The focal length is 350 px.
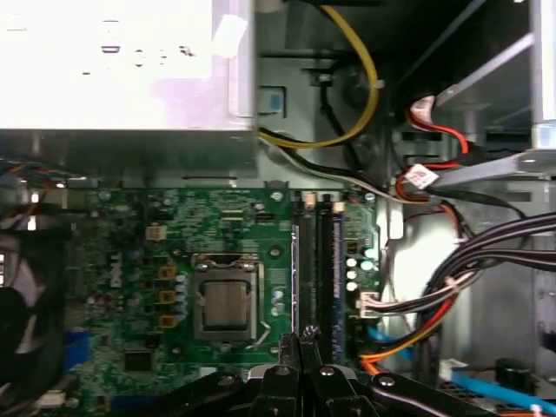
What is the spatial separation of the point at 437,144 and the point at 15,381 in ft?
1.042

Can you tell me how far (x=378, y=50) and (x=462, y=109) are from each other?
3.32 inches

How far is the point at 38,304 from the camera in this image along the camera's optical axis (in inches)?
7.66

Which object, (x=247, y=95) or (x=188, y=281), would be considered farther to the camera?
(x=188, y=281)

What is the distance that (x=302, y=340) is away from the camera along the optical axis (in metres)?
0.149

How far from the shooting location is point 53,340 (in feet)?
0.668

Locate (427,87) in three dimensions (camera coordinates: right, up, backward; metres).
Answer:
(0.092, 0.077, -0.209)

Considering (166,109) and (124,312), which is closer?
(166,109)

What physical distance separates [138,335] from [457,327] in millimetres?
259

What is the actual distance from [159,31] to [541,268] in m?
0.218

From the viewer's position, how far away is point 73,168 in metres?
0.219

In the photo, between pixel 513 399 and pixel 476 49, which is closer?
pixel 476 49

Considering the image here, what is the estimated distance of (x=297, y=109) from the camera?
0.280m

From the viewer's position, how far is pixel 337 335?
0.249 meters

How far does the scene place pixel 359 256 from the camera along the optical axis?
264 millimetres

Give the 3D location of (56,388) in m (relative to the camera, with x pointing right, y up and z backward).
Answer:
(-0.153, -0.122, -0.236)

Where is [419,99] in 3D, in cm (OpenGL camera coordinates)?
(9.0, 7.2, -21.6)

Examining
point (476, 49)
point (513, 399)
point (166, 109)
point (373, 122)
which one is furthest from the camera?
point (373, 122)

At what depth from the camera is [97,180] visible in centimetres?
26.7

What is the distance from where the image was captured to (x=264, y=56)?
0.919 feet

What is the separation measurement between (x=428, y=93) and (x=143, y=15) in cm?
16.5

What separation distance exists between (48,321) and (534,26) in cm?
28.0

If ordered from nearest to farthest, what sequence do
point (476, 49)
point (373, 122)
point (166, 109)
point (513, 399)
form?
point (166, 109)
point (476, 49)
point (513, 399)
point (373, 122)
